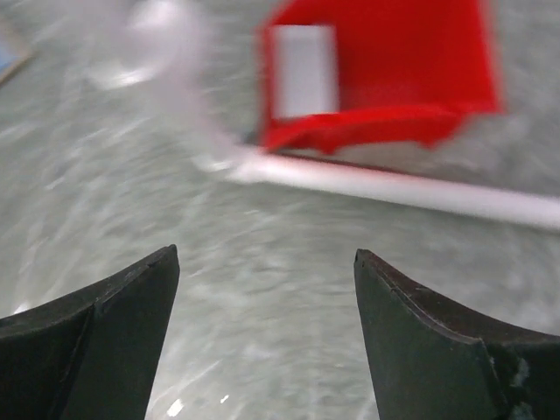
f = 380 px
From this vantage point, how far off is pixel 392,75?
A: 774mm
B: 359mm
B
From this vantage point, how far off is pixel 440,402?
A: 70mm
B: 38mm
A
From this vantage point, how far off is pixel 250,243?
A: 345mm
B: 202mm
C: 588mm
A
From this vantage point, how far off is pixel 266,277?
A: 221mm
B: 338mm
B
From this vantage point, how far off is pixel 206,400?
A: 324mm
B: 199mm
A
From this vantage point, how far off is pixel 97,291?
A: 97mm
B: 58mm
A
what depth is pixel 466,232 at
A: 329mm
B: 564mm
A
